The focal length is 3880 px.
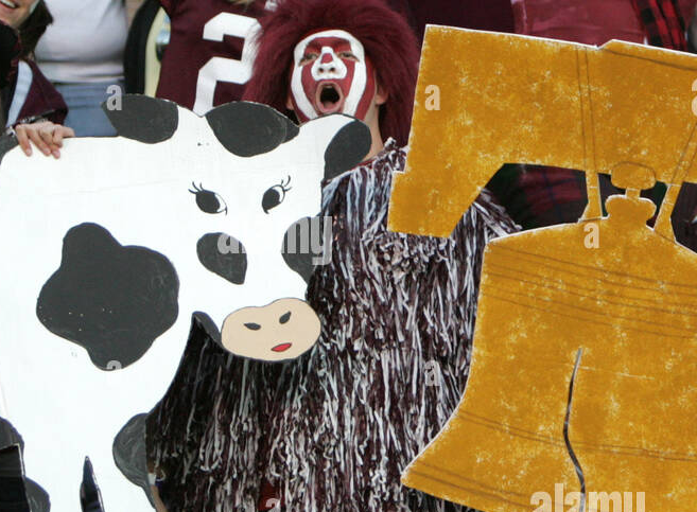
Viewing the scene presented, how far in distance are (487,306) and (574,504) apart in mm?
445

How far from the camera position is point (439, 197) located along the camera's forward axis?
8030 millimetres

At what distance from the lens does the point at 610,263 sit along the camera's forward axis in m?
7.97

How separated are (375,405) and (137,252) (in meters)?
0.67

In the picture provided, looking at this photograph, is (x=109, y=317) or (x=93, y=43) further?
(x=93, y=43)

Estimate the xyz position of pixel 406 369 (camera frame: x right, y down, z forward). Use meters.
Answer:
(0.12, 0.24, 8.08)

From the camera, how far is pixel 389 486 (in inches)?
314

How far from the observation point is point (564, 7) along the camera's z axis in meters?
9.27

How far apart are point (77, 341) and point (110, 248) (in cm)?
23

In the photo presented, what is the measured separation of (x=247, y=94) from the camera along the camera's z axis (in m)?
8.82

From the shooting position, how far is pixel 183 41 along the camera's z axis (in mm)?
9975

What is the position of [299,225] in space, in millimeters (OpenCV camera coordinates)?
(-98, -62, 7770)

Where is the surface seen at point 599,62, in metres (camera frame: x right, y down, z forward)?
(0.52, -0.40, 8.09)

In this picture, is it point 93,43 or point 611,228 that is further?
point 93,43

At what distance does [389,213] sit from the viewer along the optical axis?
805cm

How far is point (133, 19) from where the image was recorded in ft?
36.2

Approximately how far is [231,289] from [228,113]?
1.32ft

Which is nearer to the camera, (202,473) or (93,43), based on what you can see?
(202,473)

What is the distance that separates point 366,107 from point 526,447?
117 centimetres

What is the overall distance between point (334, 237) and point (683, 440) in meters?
0.88

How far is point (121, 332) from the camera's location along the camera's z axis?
24.9 feet
